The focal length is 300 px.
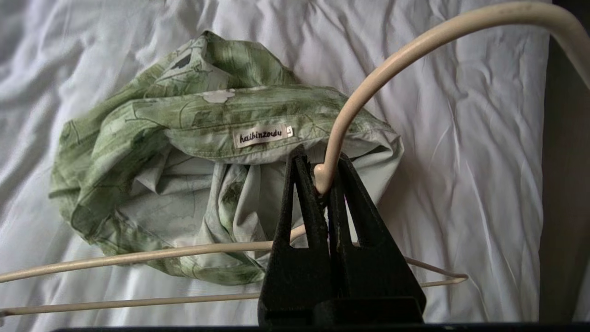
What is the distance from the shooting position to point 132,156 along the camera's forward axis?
269 millimetres

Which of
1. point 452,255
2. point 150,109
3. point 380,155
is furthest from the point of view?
point 452,255

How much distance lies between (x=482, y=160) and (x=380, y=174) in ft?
0.736

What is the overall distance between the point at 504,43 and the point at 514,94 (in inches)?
3.66

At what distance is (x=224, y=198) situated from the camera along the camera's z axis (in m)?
0.297

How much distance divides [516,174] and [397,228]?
230 mm

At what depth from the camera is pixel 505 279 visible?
0.415 m

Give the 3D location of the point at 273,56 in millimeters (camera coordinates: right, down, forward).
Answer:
(-26, -123, 333)

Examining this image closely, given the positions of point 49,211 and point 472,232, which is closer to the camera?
point 49,211

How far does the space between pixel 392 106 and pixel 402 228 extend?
171 millimetres

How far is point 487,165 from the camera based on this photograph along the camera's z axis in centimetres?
44.3

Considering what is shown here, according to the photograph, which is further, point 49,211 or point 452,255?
point 452,255

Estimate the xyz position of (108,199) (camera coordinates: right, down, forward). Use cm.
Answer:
(-17.8, 3.2, 28.0)

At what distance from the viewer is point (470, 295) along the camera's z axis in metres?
0.396

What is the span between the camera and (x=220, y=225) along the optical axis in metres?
0.296

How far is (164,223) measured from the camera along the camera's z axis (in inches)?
11.90

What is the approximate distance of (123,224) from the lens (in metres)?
0.292
